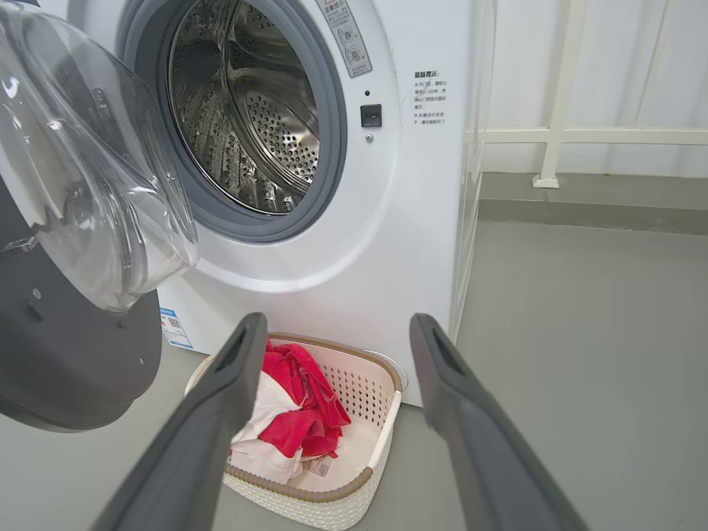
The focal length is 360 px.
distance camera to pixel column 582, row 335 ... 733 mm.
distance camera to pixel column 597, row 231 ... 1083 mm.
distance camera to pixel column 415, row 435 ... 566 mm.
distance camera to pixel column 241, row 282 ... 580 mm.
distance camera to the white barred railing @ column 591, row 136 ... 1125 mm.
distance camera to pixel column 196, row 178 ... 584 mm.
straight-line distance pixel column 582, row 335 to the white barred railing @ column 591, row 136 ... 688 mm.
